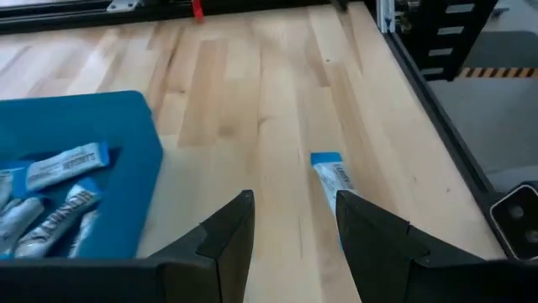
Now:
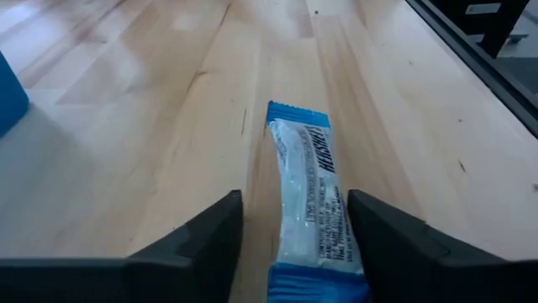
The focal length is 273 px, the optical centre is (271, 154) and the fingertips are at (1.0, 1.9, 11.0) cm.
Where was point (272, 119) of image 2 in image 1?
[316, 162]
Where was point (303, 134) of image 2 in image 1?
[335, 171]
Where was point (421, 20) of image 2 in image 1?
[397, 64]
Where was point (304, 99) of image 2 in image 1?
[330, 141]
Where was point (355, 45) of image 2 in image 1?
[356, 92]
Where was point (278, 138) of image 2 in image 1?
[326, 177]
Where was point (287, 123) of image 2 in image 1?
[325, 165]
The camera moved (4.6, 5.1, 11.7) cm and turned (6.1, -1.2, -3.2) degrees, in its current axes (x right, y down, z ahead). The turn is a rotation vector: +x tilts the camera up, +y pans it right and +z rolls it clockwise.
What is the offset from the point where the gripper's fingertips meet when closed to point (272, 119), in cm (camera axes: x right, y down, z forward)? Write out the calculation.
In image 1: (316, 162)
Lens distortion: small
Without the rotation = (316, 162) rotated by (-6.1, 1.2, 3.2) degrees = (321, 194)
Shift in y = 194 - 119 = 75 px
Pixels from centre = 194 - 154 = 40 px
Depth = (focal length * move down - pixels from centre * move ahead) / shift = (273 * 5.1 - 40 * 11.7) / 75 = (1392.3 - 468) / 75 = 924.3 / 75 = 12.3 cm
Right of the camera = (x - centre x) * depth / focal length = (272 - 271) * 12.3 / 273 = 0.0 cm
Down from the camera = (y - centre y) * depth / focal length = (119 - 154) * 12.3 / 273 = -1.6 cm
Offset = (right, down, depth) - fingertips = (0.0, -1.6, 12.3) - (1.0, 1.9, 11.0) = (-1.0, -3.5, 1.3) cm
Would closing now pinch that exact spot? no
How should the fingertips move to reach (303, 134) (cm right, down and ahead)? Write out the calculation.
In image 1: (335, 171)
Lens distortion: small
Without the rotation = (335, 171) rotated by (-6.1, 1.2, 3.2) degrees = (340, 204)
Shift in y = 204 - 134 = 70 px
Pixels from centre = 204 - 154 = 50 px
Depth = (focal length * move down - pixels from centre * move ahead) / shift = (273 * 5.1 - 50 * 11.7) / 70 = (1392.3 - 585) / 70 = 807.3 / 70 = 11.5 cm
Right of the camera = (x - centre x) * depth / focal length = (303 - 271) * 11.5 / 273 = 1.3 cm
Down from the camera = (y - centre y) * depth / focal length = (134 - 154) * 11.5 / 273 = -0.8 cm
Offset = (right, down, depth) - fingertips = (1.3, -0.8, 11.5) - (1.0, 1.9, 11.0) = (0.3, -2.7, 0.5) cm
Would closing now pinch that exact spot? no
